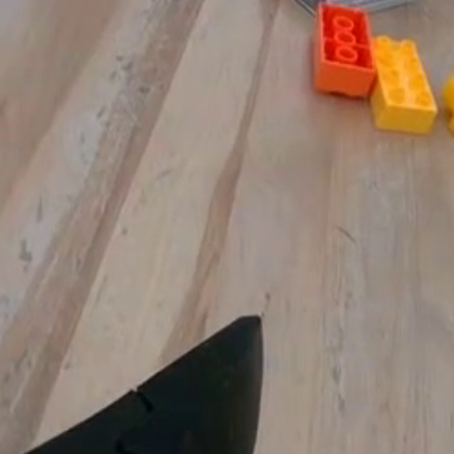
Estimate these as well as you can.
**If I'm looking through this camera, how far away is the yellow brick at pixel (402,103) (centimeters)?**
33.4 centimeters

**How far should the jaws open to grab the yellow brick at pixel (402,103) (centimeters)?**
3.4 centimeters

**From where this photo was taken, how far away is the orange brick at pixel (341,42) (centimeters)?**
35.0 centimeters

